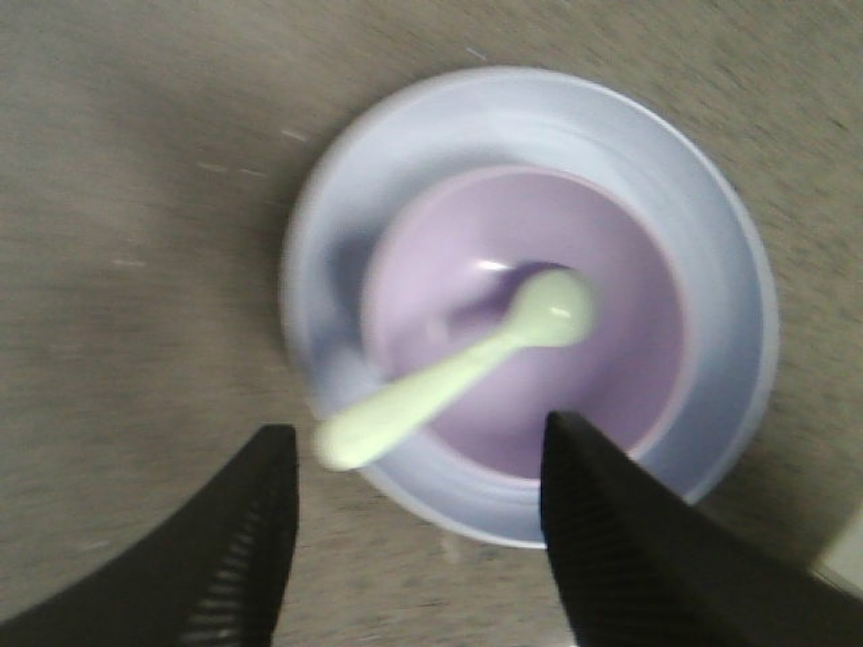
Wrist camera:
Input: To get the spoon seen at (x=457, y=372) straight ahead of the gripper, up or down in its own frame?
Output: Down
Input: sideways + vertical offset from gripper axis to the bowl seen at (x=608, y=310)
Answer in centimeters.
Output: Right 9.0 cm / down 4.9 cm
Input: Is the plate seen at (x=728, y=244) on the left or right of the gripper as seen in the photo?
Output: Right
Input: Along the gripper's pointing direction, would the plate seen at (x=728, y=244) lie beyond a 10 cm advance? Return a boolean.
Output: True
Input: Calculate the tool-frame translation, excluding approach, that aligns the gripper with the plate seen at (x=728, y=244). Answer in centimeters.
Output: Right 14.6 cm / down 2.3 cm
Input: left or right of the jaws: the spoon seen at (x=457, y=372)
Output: Right
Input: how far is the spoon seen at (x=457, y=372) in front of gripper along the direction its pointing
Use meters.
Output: 0.133 m
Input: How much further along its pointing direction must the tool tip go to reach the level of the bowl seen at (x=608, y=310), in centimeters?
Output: 17.6 cm
